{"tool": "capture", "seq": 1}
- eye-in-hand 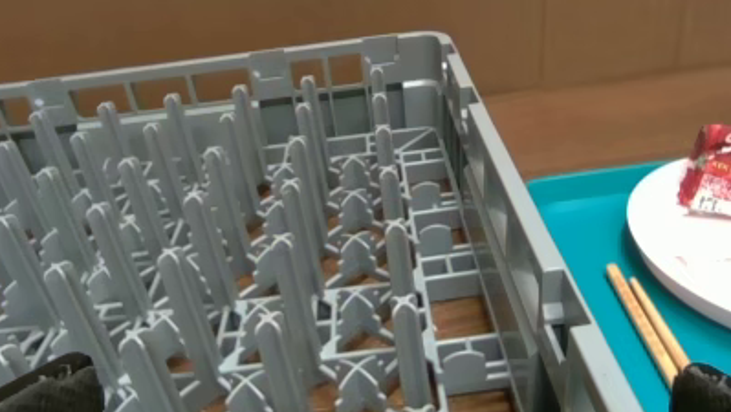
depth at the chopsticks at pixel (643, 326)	12.2 inches.
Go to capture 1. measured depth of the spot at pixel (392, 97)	20.1 inches.
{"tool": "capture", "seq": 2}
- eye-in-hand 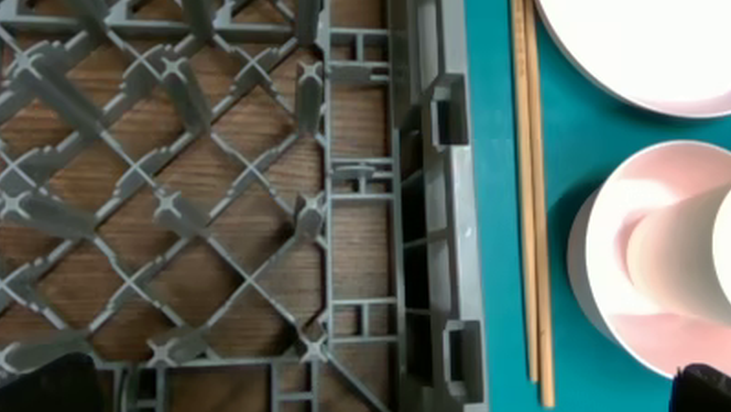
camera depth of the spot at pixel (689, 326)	12.5 inches.
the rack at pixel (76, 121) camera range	10.7 inches.
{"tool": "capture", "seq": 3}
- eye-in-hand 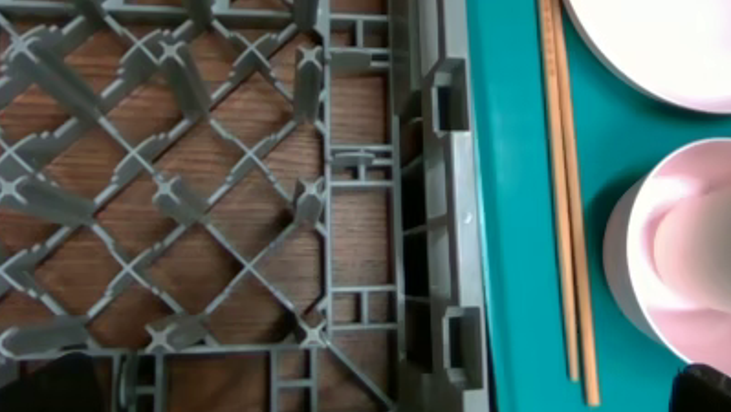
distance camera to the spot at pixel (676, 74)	13.4 inches.
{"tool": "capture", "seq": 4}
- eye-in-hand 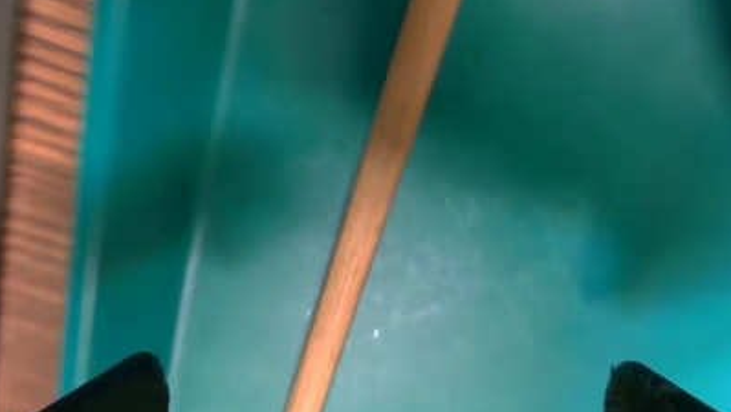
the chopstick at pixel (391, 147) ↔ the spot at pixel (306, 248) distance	1.0 inches.
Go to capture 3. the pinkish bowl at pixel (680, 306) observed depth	12.2 inches.
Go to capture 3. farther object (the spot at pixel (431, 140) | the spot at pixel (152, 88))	The spot at pixel (152, 88).
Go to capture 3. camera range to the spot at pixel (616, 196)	13.2 inches.
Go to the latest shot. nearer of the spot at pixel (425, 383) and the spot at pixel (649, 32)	The spot at pixel (649, 32).
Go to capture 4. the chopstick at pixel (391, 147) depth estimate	4.0 inches.
